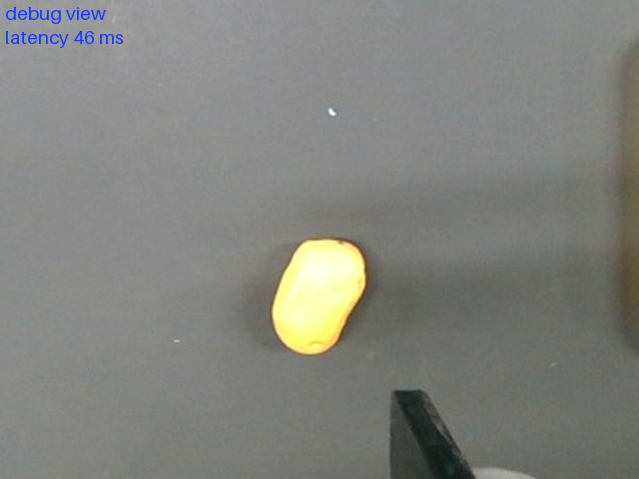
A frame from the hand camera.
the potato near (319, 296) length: 96 mm
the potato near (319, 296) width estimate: 60 mm
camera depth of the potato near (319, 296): 528 mm
